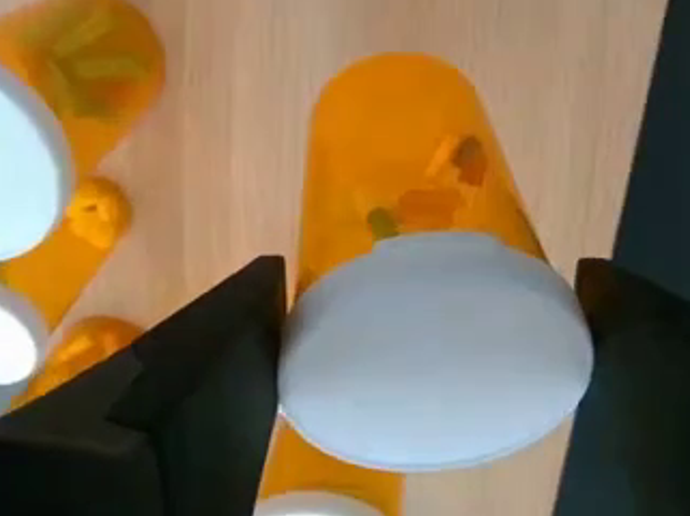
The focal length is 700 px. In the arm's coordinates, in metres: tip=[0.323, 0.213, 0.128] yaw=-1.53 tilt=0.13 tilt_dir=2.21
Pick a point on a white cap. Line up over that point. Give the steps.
White cap: pixel (437, 353)
Where the gripper would land: (442, 292)
Error right in the image ≈ -0.001 m
Error up in the image ≈ 0.005 m (as if seen from straight overhead; perspective puts the point's pixel below the landing spot)
Image right, in the arm's axes = (cos(yaw), sin(yaw)) = (cos(-1.53), sin(-1.53)) = (0.041, -0.999)
Image up, in the arm's axes = (-sin(yaw), cos(yaw)) = (0.999, 0.041)
Move = error right × image right + error up × image up = -0.001 × (0.041, -0.999) + 0.005 × (0.999, 0.041) = (0.005, 0.001) m
Target = tip + move = (0.323, 0.213) + (0.005, 0.001) = (0.328, 0.214) m
Length of the move = √(0.005² + 0.001²) = 0.005 m
Lined up before the move (within 0.02 m)? 0.005 < 0.02, so yes
